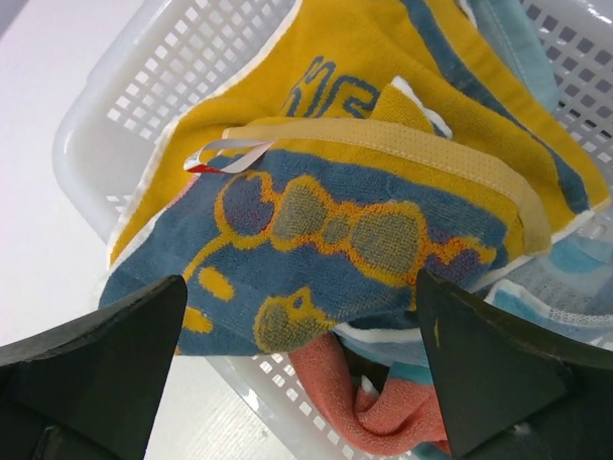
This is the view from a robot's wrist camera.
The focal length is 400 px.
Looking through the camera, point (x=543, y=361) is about 66 mm away.
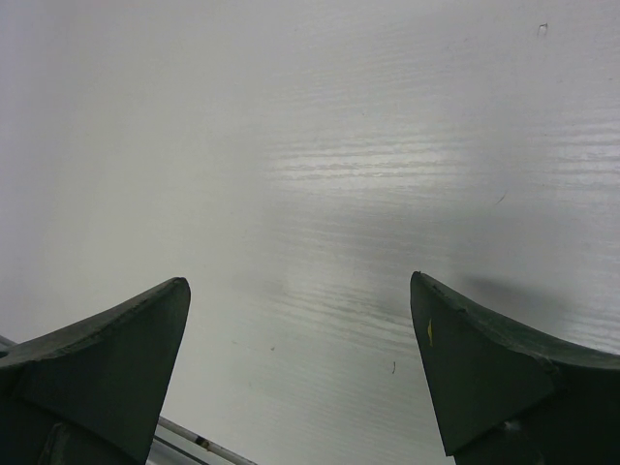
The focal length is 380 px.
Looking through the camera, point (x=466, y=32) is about 161 mm away.
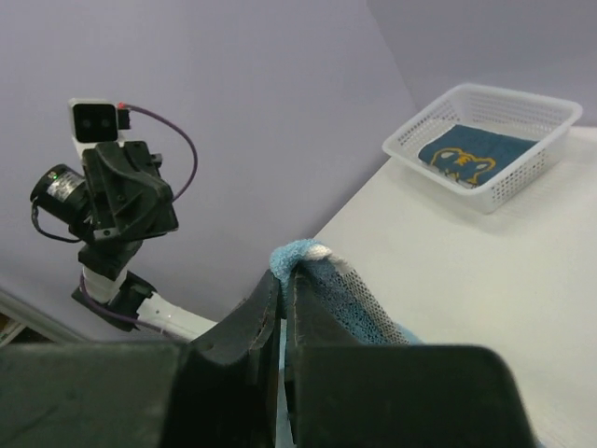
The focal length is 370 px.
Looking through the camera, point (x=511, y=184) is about 683 mm away.
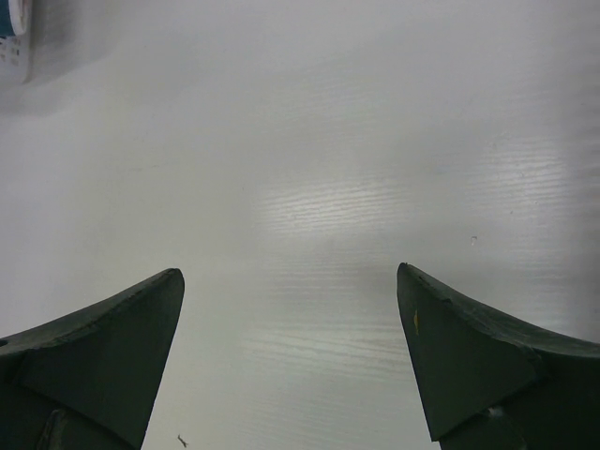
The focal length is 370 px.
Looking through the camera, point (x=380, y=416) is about 243 mm away.
